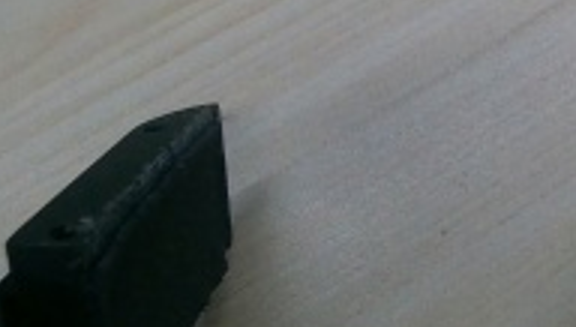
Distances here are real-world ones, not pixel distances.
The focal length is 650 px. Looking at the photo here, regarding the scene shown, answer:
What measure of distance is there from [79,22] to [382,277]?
0.076 metres

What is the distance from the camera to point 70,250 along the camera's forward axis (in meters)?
0.066

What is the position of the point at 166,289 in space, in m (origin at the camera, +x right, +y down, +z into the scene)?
(-0.013, 0.014, 0.079)

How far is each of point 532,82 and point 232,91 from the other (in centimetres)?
5.4

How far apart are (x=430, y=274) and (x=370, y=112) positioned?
3.0 centimetres

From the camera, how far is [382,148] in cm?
11.1

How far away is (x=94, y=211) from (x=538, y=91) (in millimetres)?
75

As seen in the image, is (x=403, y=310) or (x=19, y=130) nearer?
(x=403, y=310)

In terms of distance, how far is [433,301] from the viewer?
99 mm

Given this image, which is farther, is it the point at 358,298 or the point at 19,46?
the point at 19,46

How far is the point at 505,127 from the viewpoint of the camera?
0.354ft

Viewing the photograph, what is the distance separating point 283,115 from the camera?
117mm

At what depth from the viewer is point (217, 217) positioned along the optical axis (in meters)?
0.094

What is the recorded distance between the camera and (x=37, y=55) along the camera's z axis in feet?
0.431

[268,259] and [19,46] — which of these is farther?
[19,46]

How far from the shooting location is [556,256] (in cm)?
9.8

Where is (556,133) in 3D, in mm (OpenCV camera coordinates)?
(46, -5, 106)

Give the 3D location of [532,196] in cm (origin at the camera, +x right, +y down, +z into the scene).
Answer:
(4.0, 0.6, 10.2)

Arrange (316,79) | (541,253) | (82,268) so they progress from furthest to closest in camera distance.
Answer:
(316,79) > (541,253) > (82,268)

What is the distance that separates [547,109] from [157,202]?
68 millimetres

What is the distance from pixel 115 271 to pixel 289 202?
0.045 metres

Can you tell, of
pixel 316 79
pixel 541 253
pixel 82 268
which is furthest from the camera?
pixel 316 79

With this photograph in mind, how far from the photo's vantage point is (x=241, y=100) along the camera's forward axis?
120mm
